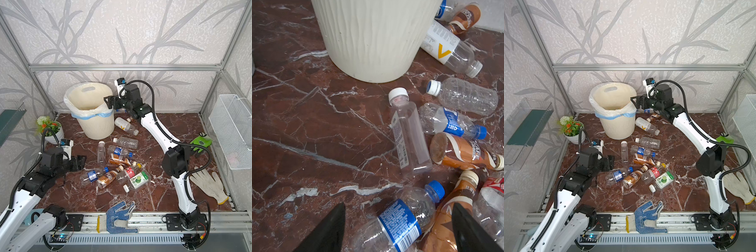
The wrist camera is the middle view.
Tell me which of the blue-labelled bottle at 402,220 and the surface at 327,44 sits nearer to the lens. blue-labelled bottle at 402,220
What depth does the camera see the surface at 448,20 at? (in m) 0.478
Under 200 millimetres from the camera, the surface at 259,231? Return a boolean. false
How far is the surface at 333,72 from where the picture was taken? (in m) 0.353
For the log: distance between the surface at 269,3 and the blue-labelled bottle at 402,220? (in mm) 534
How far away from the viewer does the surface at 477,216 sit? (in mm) 230
